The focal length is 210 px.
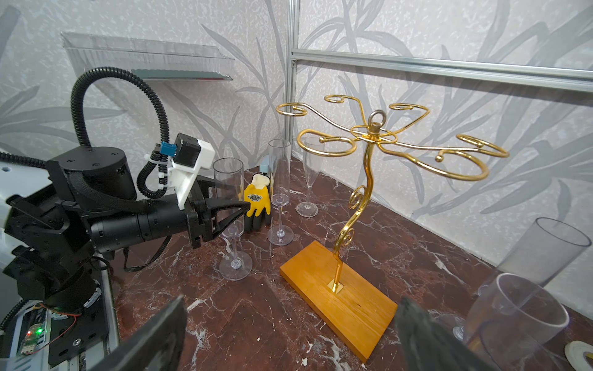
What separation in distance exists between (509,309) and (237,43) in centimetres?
84.0

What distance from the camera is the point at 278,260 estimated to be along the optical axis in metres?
0.495

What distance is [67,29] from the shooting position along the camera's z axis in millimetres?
458

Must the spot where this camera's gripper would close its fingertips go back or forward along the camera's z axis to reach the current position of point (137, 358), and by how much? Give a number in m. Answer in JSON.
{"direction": "back", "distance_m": 0.030}

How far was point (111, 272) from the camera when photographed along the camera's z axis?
1.479ft

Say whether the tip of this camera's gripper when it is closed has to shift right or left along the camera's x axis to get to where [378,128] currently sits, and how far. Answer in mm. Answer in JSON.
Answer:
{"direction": "right", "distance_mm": 109}

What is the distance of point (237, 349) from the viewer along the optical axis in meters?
0.347

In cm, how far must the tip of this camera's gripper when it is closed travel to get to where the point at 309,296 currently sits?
34.7

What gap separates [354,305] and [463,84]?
0.529m

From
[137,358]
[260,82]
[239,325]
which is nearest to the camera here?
[137,358]

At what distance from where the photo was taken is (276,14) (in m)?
0.737

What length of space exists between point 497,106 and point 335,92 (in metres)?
0.437

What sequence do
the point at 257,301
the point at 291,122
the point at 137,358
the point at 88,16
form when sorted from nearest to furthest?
the point at 137,358 < the point at 257,301 < the point at 88,16 < the point at 291,122

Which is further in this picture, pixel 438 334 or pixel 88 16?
pixel 88 16

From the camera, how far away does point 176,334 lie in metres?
0.086

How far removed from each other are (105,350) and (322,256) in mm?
414

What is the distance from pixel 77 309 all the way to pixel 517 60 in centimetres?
94.5

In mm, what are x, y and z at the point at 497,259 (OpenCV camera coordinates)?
(536, 174, 535)

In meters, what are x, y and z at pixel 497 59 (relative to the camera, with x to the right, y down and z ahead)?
(0.438, -0.249, 0.437)

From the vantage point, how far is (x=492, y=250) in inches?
21.17

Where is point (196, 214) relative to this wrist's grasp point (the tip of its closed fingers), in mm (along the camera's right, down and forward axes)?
(-128, -15, 190)

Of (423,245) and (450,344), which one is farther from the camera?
(423,245)

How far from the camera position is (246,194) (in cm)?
65.1

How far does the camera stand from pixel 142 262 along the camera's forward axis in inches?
18.68

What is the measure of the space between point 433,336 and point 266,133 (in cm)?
89.9

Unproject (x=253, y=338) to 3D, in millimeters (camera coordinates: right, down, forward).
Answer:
(-64, 246, 362)

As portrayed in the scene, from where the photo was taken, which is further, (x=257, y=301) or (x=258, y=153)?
(x=258, y=153)
